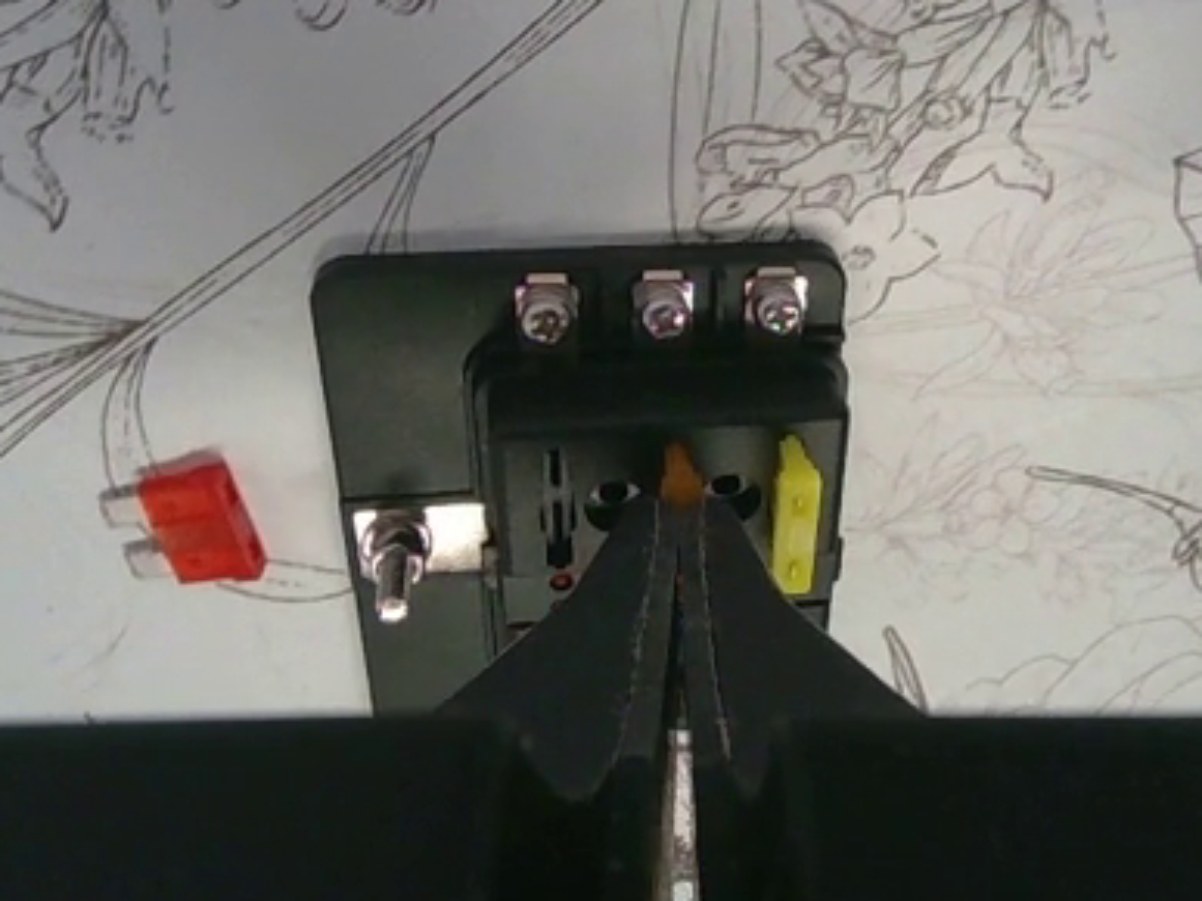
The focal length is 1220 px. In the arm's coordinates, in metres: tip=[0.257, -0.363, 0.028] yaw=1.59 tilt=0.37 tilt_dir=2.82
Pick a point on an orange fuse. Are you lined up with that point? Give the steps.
Orange fuse: pixel (678, 470)
Going straight down, the gripper lands at: (635, 471)
Gap right in the picture ≈ 0.005 m
Gap up in the picture ≈ 0.003 m
Picture right, in the arm's axes = (cos(yaw), sin(yaw)) = (cos(1.59), sin(1.59)) = (-0.019, 1.000)
Picture up, in the arm's axes = (-sin(yaw), cos(yaw)) = (-1.000, -0.019)
Move = gap right · picture right + gap up · picture up = 0.005 · (-0.019, 1.000) + 0.003 · (-1.000, -0.019) = (-0.003, 0.005) m
New position = tip + move = (0.257, -0.363) + (-0.003, 0.005) = (0.254, -0.358) m
Distance to move = √((-0.003)² + 0.005²) = 0.006 m
Lined up (within 0.02 m)? 0.006 < 0.02, so yes
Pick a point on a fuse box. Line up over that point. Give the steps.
Fuse box: pixel (414, 371)
Going straight down, the gripper lands at: (635, 471)
Gap right in the picture ≈ -0.028 m
Gap up in the picture ≈ 0.010 m
Picture right, in the arm's axes = (cos(yaw), sin(yaw)) = (cos(1.59), sin(1.59)) = (-0.019, 1.000)
Picture up, in the arm's axes = (-sin(yaw), cos(yaw)) = (-1.000, -0.019)
Move = gap right · picture right + gap up · picture up = -0.028 · (-0.019, 1.000) + 0.010 · (-1.000, -0.019) = (-0.009, -0.028) m
New position = tip + move = (0.257, -0.363) + (-0.009, -0.028) = (0.248, -0.391) m
Distance to move = √((-0.009)² + (-0.028)²) = 0.029 m
Lined up before the move (within 0.02 m)? 0.029 ≥ 0.02, so no
